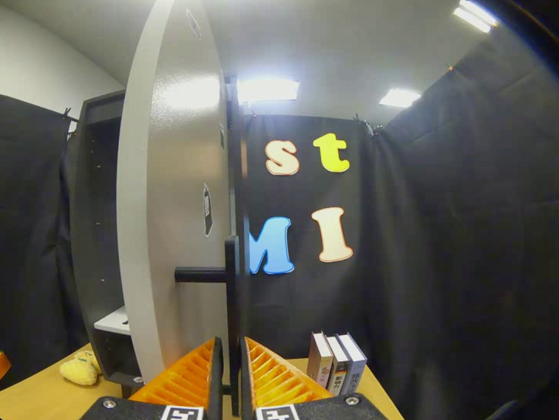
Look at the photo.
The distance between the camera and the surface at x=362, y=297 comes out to 1118 millimetres.
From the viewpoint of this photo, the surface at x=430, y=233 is 885 millimetres away.
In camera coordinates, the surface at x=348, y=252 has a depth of 1178 millimetres.
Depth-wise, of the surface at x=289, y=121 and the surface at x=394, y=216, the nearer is the surface at x=394, y=216.
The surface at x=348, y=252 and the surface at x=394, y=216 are 307 millimetres apart.
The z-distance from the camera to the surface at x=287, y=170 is 1290 millimetres.
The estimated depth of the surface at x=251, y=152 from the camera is 1296 millimetres.
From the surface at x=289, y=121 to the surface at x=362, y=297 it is 1158 millimetres.
